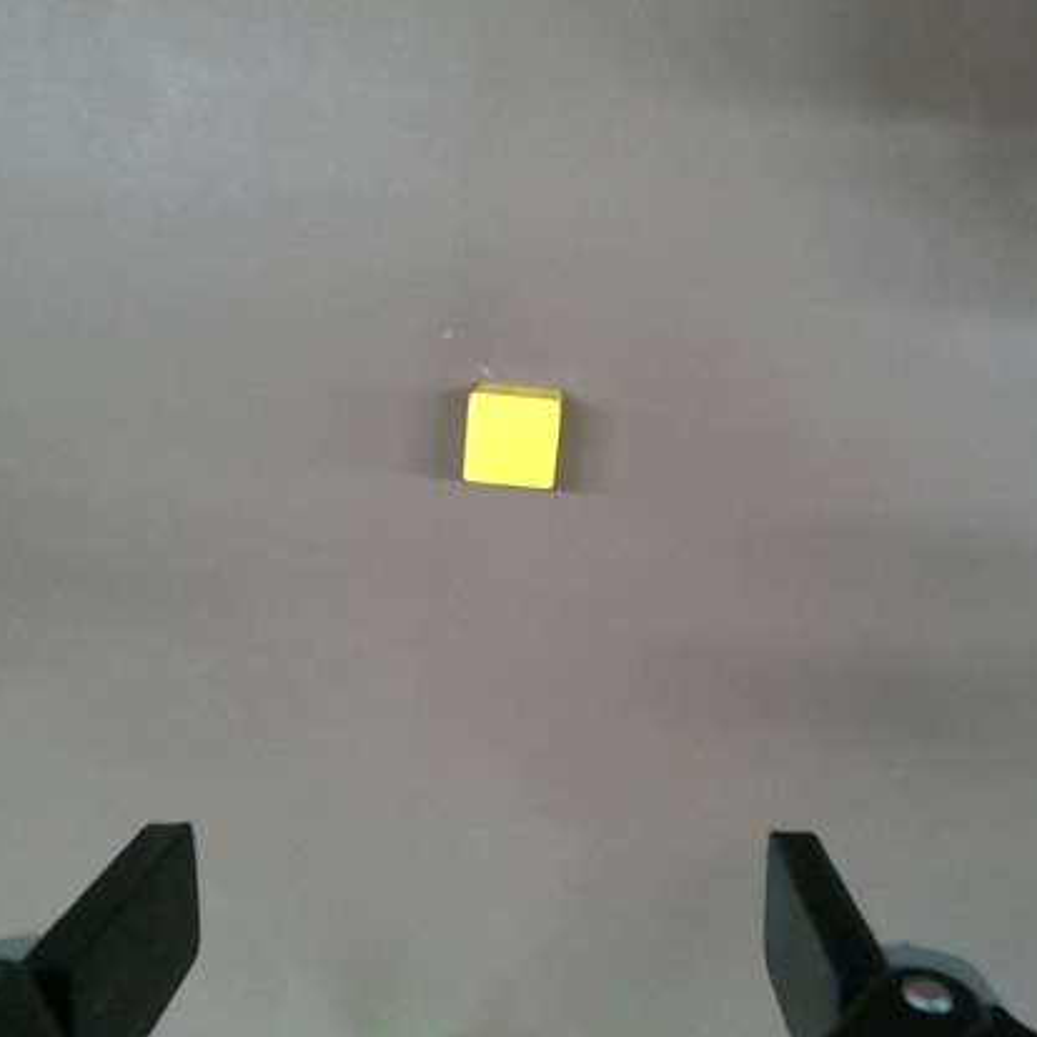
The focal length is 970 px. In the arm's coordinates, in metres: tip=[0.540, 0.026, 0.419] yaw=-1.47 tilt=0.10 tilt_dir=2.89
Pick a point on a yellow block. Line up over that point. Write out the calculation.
Yellow block: at (512, 422)
Going straight down, the gripper lands at: (551, 470)
Gap right in the picture ≈ -0.021 m
Gap up in the picture ≈ 0.027 m
Picture right, in the arm's axes = (cos(yaw), sin(yaw)) = (cos(-1.47), sin(-1.47)) = (0.101, -0.995)
Picture up, in the arm's axes = (-sin(yaw), cos(yaw)) = (0.995, 0.101)
Move = gap right × picture right + gap up × picture up = -0.021 × (0.101, -0.995) + 0.027 × (0.995, 0.101) = (0.025, 0.024) m
Goal = tip + move = (0.540, 0.026) + (0.025, 0.024) = (0.565, 0.050) m
Length of the move = √(0.025² + 0.024²) = 0.035 m
Lined up to begin with (within 0.02 m)? 0.035 ≥ 0.02, so no
